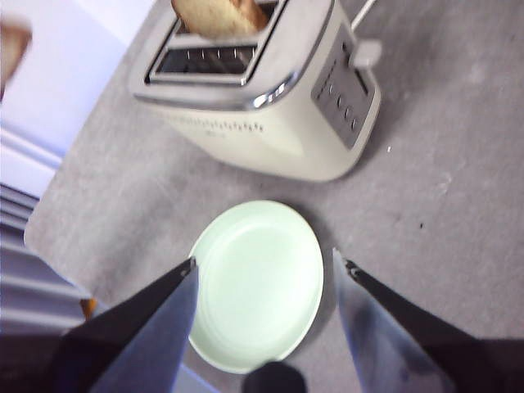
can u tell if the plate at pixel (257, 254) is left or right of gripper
Hmm, left.
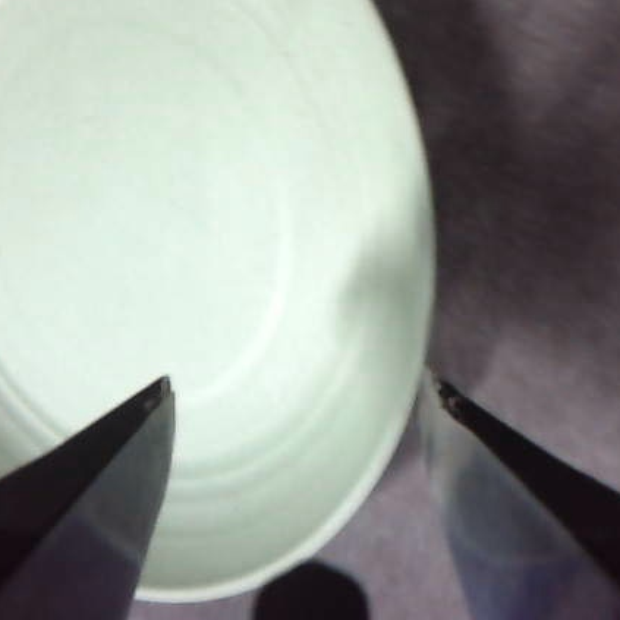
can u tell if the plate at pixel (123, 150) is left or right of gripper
Hmm, left.
